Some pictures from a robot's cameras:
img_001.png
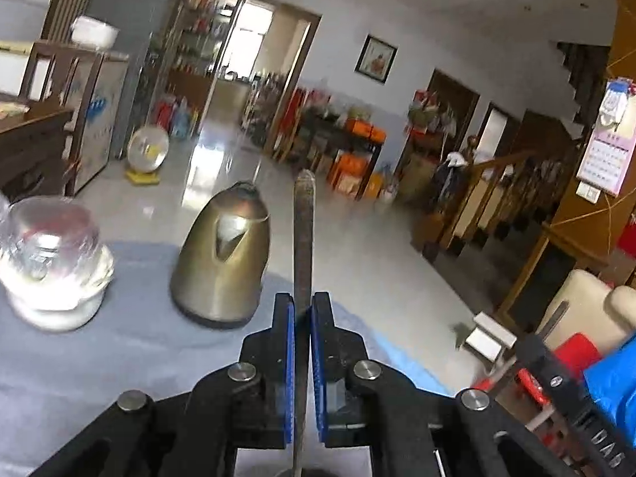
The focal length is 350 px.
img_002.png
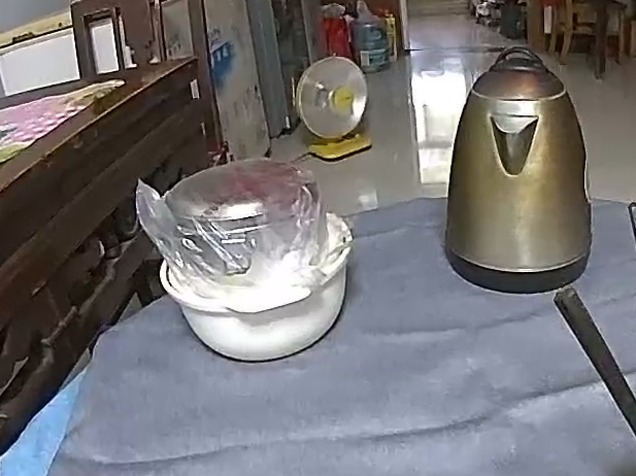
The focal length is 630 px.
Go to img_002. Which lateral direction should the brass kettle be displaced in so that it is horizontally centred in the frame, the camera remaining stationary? left
